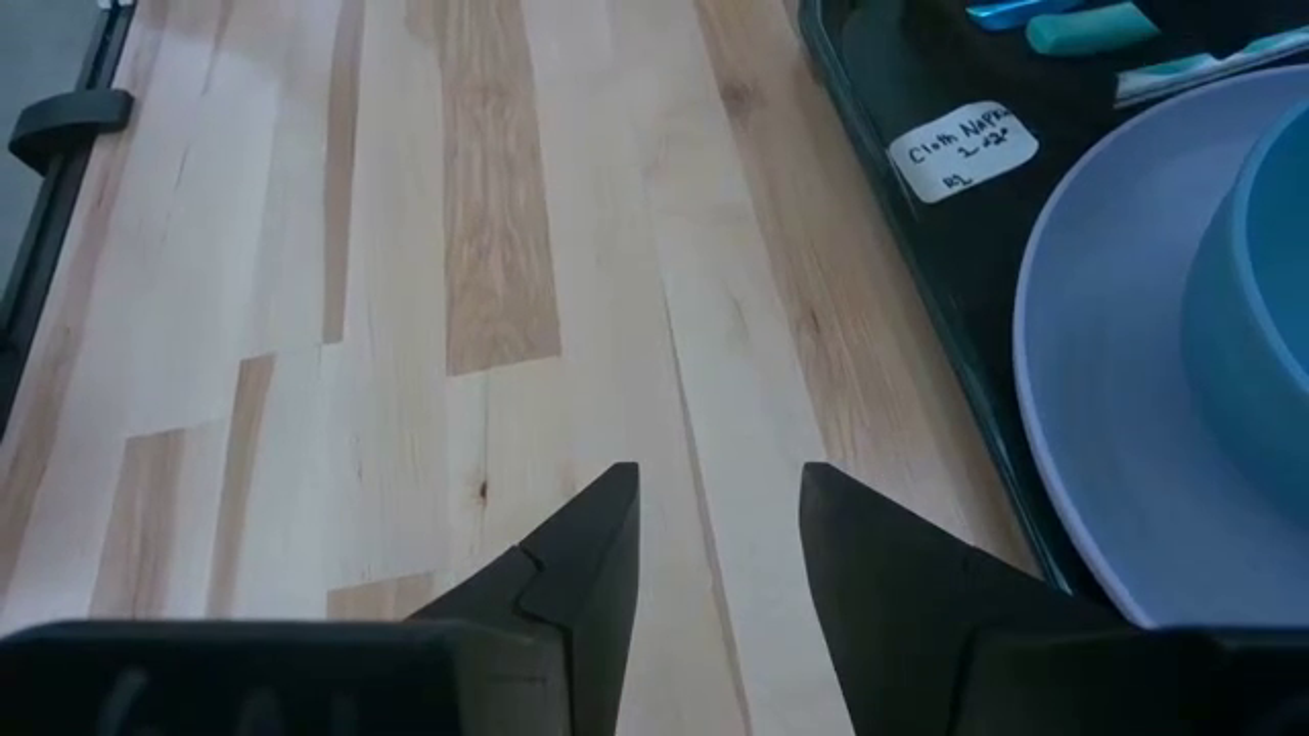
Prompt: So how long's the white label?
A. 15.0 cm
B. 5.6 cm
C. 9.2 cm
Response: B.

Prompt: From where this photo was taken, how far away is the white label?
A. 26.7 cm
B. 15.9 cm
C. 74.5 cm
D. 44.6 cm
Response: A.

